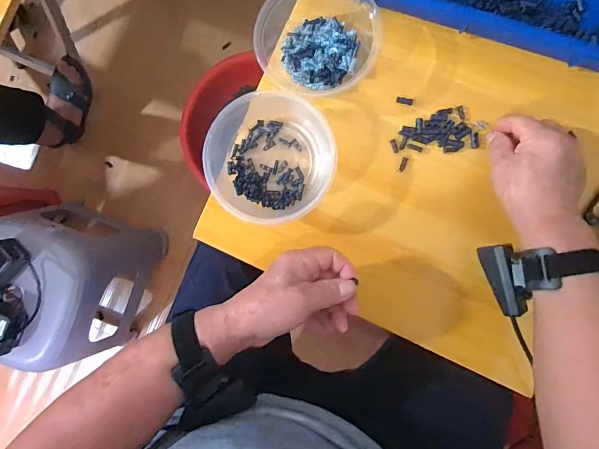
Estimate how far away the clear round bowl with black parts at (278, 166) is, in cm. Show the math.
Edge pixels: (202, 157), (336, 157)
Actual size ≈ 15.6 cm
Apparent size = 336 - 202 = 134 px
Focal length ≈ 390 px
Depth = focal length * actual size / apparent size = 390 * 15.6 / 134 = 45.4 cm
